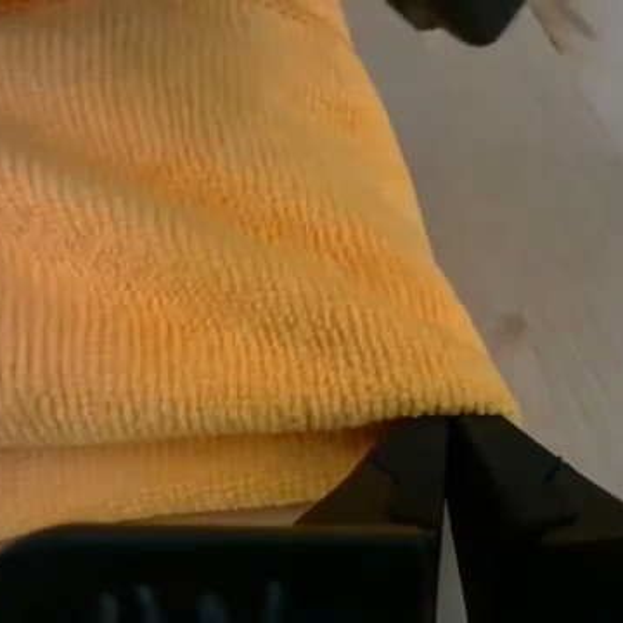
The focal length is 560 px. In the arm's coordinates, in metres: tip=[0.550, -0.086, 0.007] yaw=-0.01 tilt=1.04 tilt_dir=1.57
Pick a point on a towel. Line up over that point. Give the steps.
Towel: pixel (149, 310)
Going straight down, the gripper lands at: (446, 414)
Offset right in the picture ≈ -0.050 m
Offset up in the picture ≈ 0.005 m
Picture right, in the arm's axes = (cos(yaw), sin(yaw)) = (cos(-0.01), sin(-0.01)) = (1.000, -0.010)
Picture up, in the arm's axes = (-sin(yaw), cos(yaw)) = (0.010, 1.000)
Move = offset right × picture right + offset up × picture up = -0.050 × (1.000, -0.010) + 0.005 × (0.010, 1.000) = (-0.050, 0.005) m
Goal = tip + move = (0.550, -0.086) + (-0.050, 0.005) = (0.500, -0.081) m
Length of the move = √((-0.050)² + 0.005²) = 0.050 m
Lined up to begin with (within 0.02 m)? 0.050 ≥ 0.02, so no
